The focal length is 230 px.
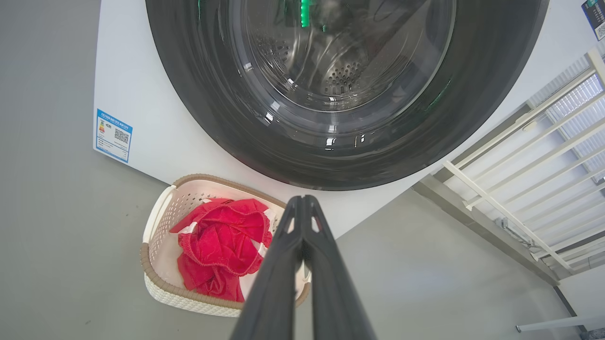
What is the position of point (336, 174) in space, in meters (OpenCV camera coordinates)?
(0.063, 0.018, 0.411)

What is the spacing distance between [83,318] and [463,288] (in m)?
1.248

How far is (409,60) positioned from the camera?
33.2 centimetres

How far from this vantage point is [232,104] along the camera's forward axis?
35.5cm

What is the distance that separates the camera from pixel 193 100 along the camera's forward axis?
34.9cm

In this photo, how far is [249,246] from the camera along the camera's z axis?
0.440m

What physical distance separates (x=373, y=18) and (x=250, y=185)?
37.6cm

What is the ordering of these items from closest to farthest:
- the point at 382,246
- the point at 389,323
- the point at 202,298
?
the point at 202,298 → the point at 389,323 → the point at 382,246

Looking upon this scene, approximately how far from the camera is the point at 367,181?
41.1cm

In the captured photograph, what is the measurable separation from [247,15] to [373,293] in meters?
0.756

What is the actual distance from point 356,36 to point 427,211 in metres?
1.212

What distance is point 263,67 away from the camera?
0.374 m

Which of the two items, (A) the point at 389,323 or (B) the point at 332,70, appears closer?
(B) the point at 332,70

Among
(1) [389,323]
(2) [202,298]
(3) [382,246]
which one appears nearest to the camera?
(2) [202,298]

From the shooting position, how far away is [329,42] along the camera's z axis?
13.80 inches

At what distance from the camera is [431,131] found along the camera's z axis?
1.133 ft

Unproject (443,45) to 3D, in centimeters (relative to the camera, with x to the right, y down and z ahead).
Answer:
(18.5, -15.6, 29.5)

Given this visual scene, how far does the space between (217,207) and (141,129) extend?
0.697 feet

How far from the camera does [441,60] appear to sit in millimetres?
304

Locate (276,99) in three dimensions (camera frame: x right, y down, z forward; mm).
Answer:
(-43, -112, 396)

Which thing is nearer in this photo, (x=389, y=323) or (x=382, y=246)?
(x=389, y=323)

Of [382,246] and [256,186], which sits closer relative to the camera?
[256,186]

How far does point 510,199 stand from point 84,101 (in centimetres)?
204.4
